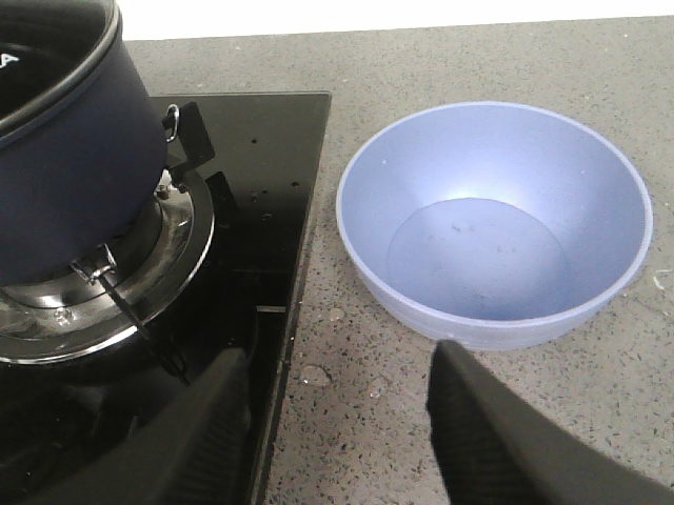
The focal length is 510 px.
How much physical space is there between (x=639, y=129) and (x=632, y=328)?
0.169m

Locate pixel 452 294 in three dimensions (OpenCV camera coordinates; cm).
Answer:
(6.4, 3.0, 29.8)

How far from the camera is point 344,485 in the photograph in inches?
9.80

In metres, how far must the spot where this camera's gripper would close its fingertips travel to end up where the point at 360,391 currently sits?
0.167

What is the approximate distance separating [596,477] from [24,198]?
242 millimetres

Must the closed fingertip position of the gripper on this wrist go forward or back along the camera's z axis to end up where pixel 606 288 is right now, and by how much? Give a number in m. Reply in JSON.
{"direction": "forward", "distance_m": 0.107}

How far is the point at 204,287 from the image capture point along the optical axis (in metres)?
0.324

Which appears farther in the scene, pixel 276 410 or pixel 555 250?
pixel 555 250

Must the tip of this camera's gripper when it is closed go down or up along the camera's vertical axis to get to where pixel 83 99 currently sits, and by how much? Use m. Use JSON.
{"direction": "up", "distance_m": 0.095}

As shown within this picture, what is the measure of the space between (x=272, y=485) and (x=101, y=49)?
0.219 metres

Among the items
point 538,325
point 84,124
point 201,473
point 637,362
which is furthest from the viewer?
point 637,362

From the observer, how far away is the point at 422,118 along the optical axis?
11.86 inches

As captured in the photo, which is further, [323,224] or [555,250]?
[323,224]

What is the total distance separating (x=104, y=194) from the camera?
258mm

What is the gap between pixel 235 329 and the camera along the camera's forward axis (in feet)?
0.995

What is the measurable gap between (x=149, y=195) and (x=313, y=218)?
11.3 cm

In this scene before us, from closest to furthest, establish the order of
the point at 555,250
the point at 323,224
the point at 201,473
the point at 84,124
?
the point at 201,473 → the point at 84,124 → the point at 555,250 → the point at 323,224

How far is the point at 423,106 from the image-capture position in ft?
1.379

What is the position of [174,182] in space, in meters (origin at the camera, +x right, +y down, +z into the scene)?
(-0.121, -0.043, 0.375)

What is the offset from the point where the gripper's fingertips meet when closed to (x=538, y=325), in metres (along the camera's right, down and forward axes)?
(0.079, 0.002, 0.091)

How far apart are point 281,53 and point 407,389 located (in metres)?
0.353

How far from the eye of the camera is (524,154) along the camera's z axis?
30.5 cm

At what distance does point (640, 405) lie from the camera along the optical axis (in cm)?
25.6

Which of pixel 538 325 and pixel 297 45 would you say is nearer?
pixel 538 325

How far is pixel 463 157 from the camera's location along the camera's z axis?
0.320 meters

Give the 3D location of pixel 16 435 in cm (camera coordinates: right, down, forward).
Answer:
(-17.4, 10.4, 27.8)

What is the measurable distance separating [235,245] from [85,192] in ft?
0.365
